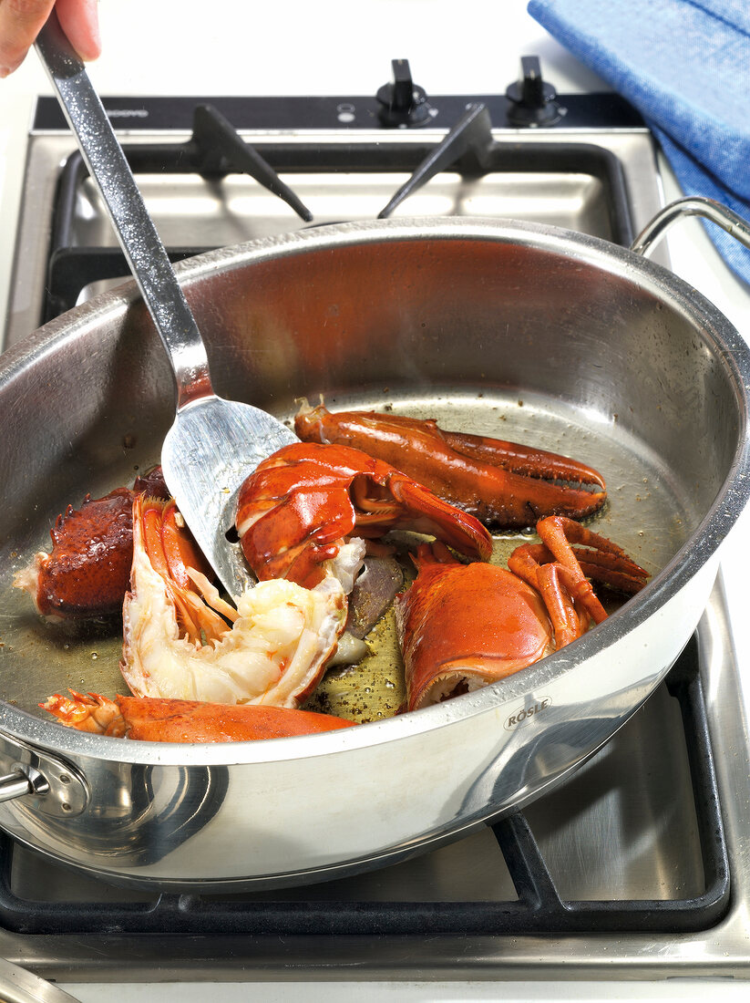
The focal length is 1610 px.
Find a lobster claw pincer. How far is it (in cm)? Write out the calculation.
Position in the image: (467, 464)
Edges: (298, 417), (601, 503)
Size in the image = √((601 - 298)² + (503 - 417)²) = 315 px
Actual size ≈ 12.9 cm
Distance = focal length · actual size / size in the image = 1610 · 12.9 / 315 = 65.9 cm
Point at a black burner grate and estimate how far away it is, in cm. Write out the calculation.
Position in the image: (316, 159)
Edges: (56, 214), (609, 150)
Size in the image = √((609 - 56)² + (214 - 150)²) = 557 px
Actual size ≈ 26.5 cm
Distance = focal length · actual size / size in the image = 1610 · 26.5 / 557 = 76.6 cm
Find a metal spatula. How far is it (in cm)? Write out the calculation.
Position in the image: (200, 413)
Edges: (52, 12), (249, 582)
Size in the image = √((249 - 52)² + (582 - 12)²) = 603 px
Actual size ≈ 23.9 cm
Distance = focal length · actual size / size in the image = 1610 · 23.9 / 603 = 63.8 cm
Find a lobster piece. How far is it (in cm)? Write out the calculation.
Position in the image: (183, 720)
Edges: (39, 705), (349, 726)
Size in the image = √((349 - 39)² + (726 - 705)²) = 311 px
Actual size ≈ 10.3 cm
Distance = focal length · actual size / size in the image = 1610 · 10.3 / 311 = 53.3 cm
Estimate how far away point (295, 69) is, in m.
0.85
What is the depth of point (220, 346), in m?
0.68
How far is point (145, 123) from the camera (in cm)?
80.8
